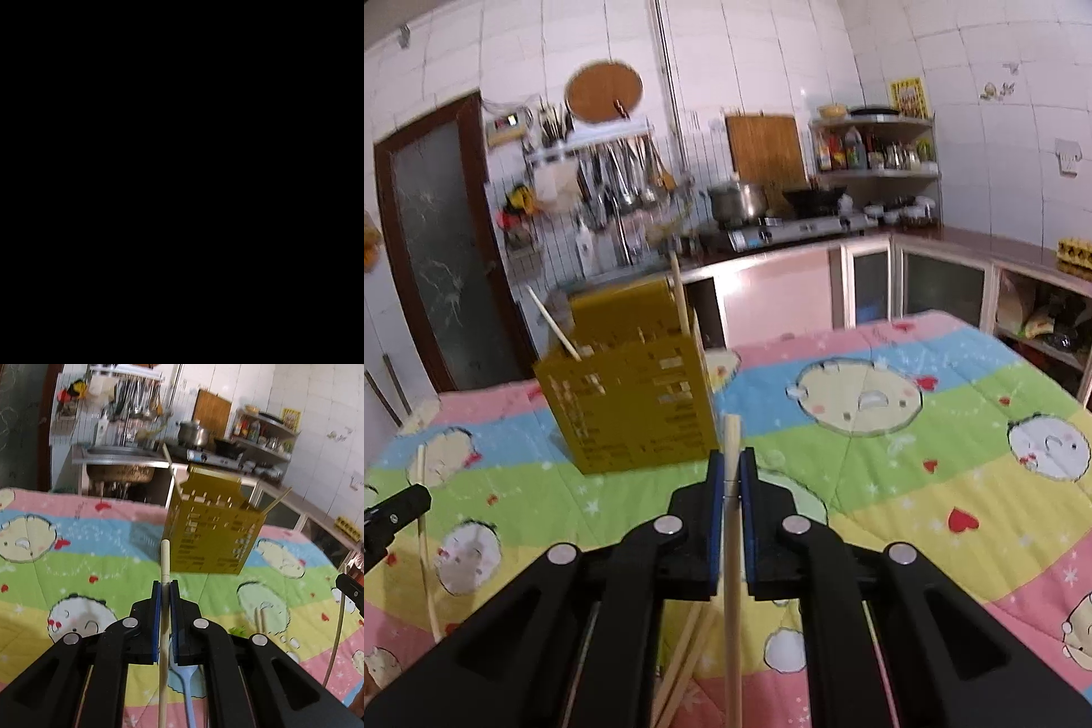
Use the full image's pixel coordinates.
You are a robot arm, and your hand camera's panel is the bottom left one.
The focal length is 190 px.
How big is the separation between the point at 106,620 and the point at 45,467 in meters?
1.496

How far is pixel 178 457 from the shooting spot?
1.253 m

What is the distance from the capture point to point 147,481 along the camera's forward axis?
1.169 metres

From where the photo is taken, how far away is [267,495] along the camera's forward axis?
5.083 feet

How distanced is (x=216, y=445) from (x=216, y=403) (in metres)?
0.517

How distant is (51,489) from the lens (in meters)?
1.223

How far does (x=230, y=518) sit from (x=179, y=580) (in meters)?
0.128

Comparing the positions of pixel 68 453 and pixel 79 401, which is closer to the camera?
pixel 79 401

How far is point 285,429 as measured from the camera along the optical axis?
1.519m

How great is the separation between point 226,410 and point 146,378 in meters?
0.916

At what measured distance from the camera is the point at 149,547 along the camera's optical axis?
35.0cm

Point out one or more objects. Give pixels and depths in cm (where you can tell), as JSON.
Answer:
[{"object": "light blue spoon", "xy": [187, 688], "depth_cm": 16.8}, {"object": "steel sink", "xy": [119, 452]}, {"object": "cartoon quilt", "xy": [27, 578], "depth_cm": 20.8}, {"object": "green frog-handled utensil", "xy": [237, 630]}, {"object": "pale wooden chopstick", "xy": [164, 559], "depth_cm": 13.4}, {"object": "yellow slotted utensil holder", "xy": [214, 532], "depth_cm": 29.2}]

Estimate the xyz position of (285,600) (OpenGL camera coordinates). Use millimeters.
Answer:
(208, -108, -328)

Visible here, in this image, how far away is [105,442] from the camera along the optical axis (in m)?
1.229

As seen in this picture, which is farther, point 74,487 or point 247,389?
point 247,389

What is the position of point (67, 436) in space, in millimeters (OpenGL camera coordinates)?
(-846, 829, -1053)

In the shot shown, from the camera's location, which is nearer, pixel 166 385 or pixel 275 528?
pixel 275 528

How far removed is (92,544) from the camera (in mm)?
311
